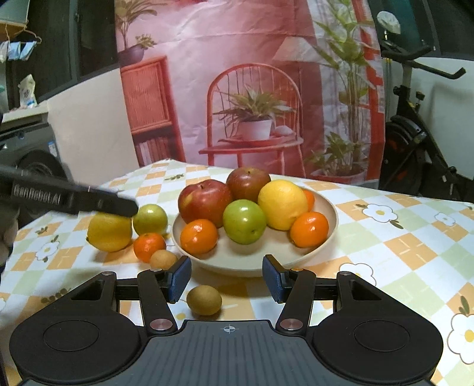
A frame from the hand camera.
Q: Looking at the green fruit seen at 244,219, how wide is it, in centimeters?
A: 4.4 centimeters
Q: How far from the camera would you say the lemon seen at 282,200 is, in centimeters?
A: 22.9 centimeters
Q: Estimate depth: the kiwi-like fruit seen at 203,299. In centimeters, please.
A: 15.9 centimeters
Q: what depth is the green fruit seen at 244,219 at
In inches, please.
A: 8.6 inches
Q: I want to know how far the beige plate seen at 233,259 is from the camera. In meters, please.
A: 0.223 meters
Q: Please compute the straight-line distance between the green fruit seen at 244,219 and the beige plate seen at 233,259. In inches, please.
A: 1.7 inches
